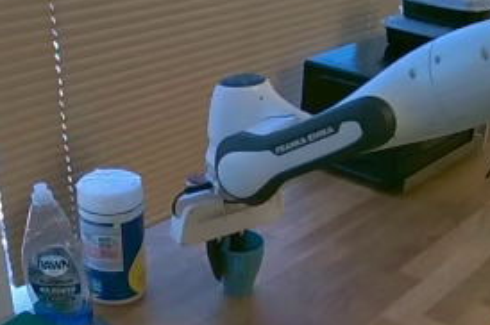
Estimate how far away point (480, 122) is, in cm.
79.5
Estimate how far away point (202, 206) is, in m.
1.081
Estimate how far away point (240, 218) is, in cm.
113.6
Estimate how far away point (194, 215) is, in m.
1.082
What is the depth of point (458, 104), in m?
0.778
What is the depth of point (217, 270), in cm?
118.3
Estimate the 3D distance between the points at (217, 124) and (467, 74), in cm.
36.4
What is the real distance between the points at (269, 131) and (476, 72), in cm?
27.3
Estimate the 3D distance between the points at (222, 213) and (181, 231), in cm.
7.5
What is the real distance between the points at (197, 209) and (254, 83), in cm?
20.6
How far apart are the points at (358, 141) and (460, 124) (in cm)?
11.1
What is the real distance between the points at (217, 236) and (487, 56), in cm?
50.4
